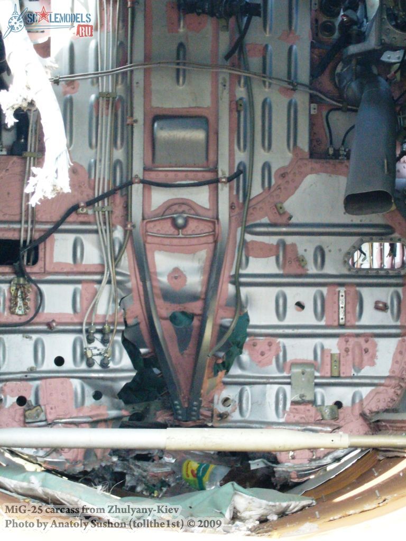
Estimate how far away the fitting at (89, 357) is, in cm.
357.5
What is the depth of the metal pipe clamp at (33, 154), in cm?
357.0
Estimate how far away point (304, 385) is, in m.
3.558
